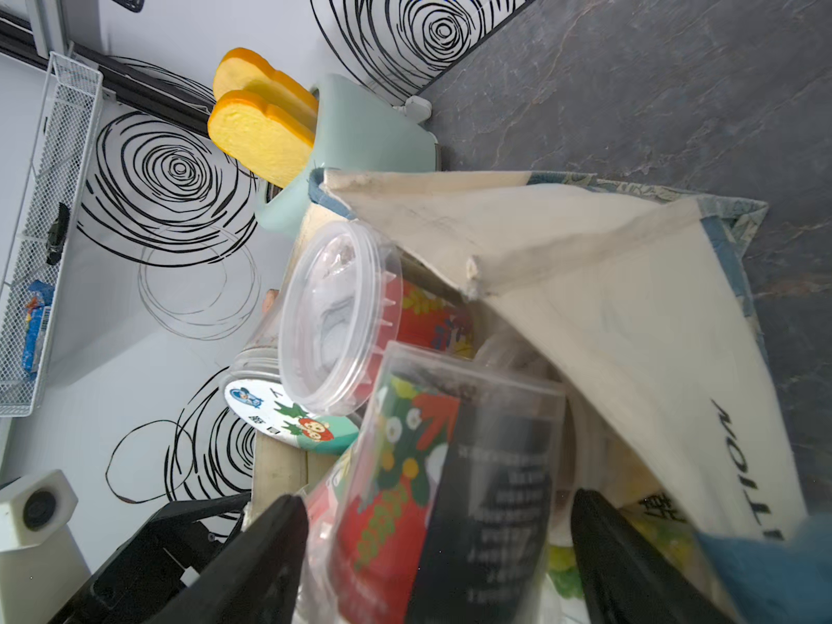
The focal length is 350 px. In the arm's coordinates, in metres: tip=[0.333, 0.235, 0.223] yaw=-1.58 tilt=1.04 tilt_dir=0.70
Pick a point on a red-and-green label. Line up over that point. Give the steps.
Red-and-green label: at (437, 475)
Spot straight below the gripper: (441, 509)
Error right in the image ≈ 0.015 m
Error up in the image ≈ 0.011 m
Image right, in the arm's axes = (cos(yaw), sin(yaw)) = (cos(-1.58), sin(-1.58)) = (-0.009, -1.000)
Image up, in the arm's axes = (-sin(yaw), cos(yaw)) = (1.000, -0.009)
Move = error right × image right + error up × image up = 0.015 × (-0.009, -1.000) + 0.011 × (1.000, -0.009) = (0.011, -0.015) m
Target = tip + move = (0.333, 0.235) + (0.011, -0.015) = (0.344, 0.220) m
Length of the move = √(0.011² + (-0.015)²) = 0.019 m
Lined up before the move (within 0.02 m)? 0.019 < 0.02, so yes
